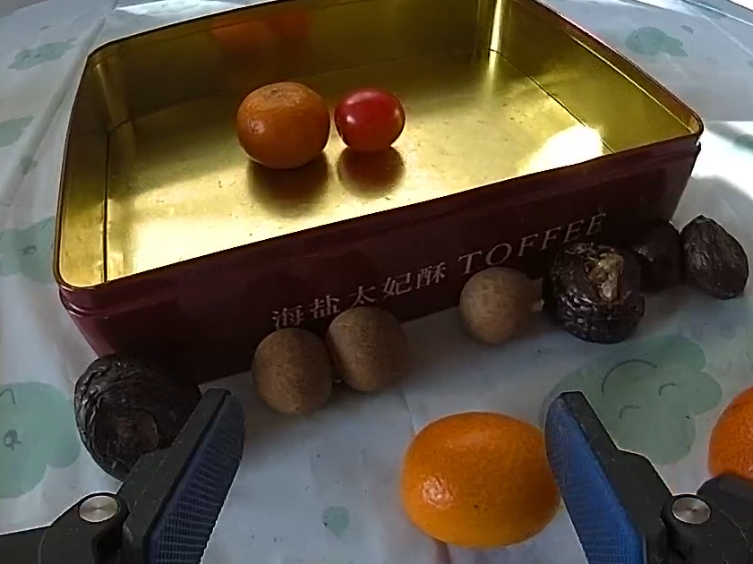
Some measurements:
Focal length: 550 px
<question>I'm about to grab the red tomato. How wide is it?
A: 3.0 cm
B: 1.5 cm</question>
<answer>A</answer>
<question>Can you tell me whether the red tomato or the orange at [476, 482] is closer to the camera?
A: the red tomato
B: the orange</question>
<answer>B</answer>
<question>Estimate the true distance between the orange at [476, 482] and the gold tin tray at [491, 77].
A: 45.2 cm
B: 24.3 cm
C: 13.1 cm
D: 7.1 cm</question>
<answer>B</answer>
